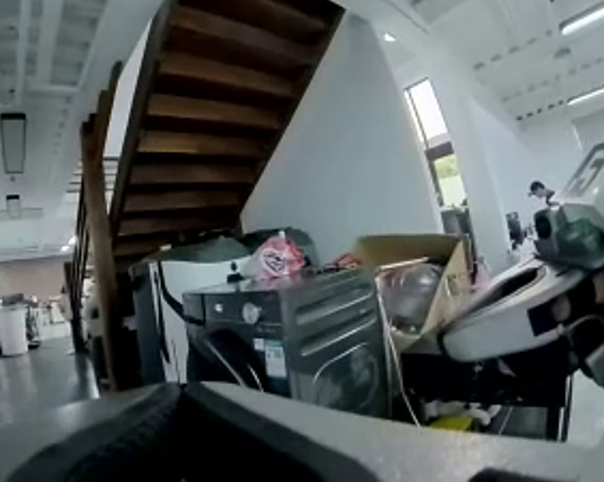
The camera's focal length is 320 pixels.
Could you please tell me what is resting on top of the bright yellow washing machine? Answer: The washing machine is dark grey rather than bright yellow, and a pink and white plastic bag is resting on it.
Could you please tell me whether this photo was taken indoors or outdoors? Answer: Indoors
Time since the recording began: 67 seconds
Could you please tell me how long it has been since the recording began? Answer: 67 seconds
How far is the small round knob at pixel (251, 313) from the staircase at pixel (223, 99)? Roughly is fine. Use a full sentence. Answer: In the real scene, the small round knob at pixel (251, 313) and the staircase at pixel (223, 99) are separated by 176 cm, point to point.
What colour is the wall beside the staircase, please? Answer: The wall beside the staircase is white.
